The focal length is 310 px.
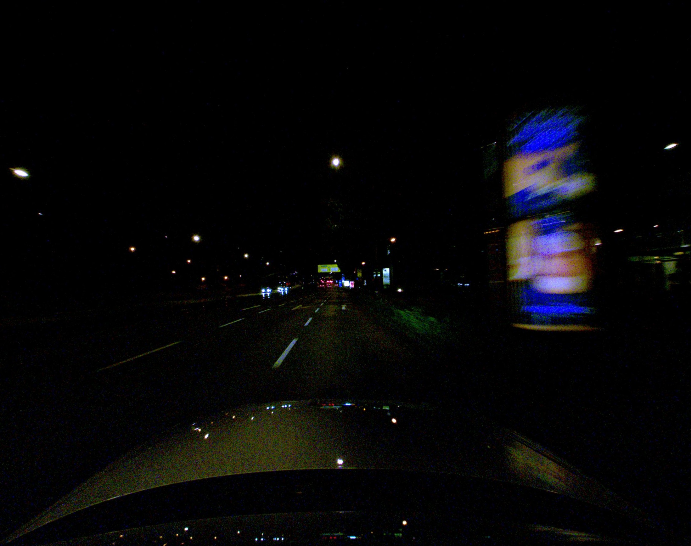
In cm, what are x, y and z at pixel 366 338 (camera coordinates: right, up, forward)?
(59, -185, 868)

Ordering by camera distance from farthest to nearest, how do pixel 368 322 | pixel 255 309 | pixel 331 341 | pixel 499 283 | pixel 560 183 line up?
1. pixel 255 309
2. pixel 368 322
3. pixel 331 341
4. pixel 499 283
5. pixel 560 183

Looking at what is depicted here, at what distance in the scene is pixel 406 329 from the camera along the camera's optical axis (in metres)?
9.61

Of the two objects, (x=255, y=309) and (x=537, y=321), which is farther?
(x=255, y=309)

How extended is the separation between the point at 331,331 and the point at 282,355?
3.65 m

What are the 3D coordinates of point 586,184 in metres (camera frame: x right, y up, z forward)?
(3.71, 1.35, 4.96)

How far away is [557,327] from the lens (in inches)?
186

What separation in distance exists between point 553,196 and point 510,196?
576mm

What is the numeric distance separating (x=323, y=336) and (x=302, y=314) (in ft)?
23.6

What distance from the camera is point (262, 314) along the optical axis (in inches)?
638

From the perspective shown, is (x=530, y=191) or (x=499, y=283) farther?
(x=499, y=283)

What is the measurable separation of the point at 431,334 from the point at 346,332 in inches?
114

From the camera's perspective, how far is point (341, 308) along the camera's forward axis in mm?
20354

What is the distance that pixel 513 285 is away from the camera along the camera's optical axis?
5.11 metres

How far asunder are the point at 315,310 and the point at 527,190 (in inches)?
579

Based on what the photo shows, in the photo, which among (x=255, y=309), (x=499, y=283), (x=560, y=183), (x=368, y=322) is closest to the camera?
(x=560, y=183)

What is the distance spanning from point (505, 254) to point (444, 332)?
3.00 m

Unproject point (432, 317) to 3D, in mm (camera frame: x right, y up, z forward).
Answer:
(2543, -1298, 9098)

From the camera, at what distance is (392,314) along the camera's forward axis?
13.9 meters

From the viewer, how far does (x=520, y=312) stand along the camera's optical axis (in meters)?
5.04

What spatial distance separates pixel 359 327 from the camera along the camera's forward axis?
11.0m

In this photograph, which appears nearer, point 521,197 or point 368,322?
point 521,197

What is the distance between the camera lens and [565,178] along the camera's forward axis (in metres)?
4.85
